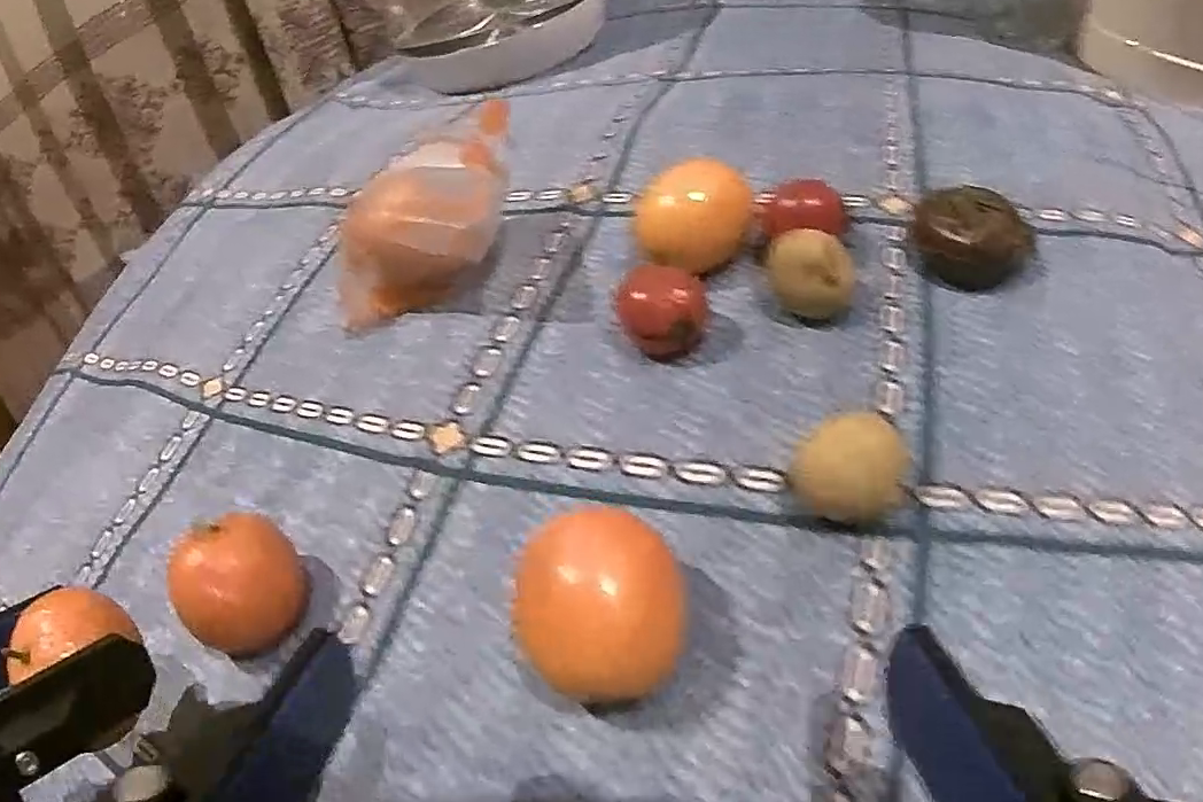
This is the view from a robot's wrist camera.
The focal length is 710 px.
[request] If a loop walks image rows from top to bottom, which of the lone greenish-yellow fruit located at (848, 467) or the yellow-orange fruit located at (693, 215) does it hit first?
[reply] the yellow-orange fruit
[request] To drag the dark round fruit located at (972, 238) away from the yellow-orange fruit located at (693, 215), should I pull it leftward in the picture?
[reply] no
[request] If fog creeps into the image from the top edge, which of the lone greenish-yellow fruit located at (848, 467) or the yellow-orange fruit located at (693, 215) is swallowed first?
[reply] the yellow-orange fruit
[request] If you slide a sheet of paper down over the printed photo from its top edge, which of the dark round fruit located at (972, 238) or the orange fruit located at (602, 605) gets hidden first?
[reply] the dark round fruit
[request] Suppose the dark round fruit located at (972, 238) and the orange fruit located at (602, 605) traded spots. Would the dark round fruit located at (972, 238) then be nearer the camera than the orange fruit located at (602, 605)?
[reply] yes
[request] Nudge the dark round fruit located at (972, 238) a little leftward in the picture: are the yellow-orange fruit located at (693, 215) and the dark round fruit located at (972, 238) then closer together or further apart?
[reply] closer together
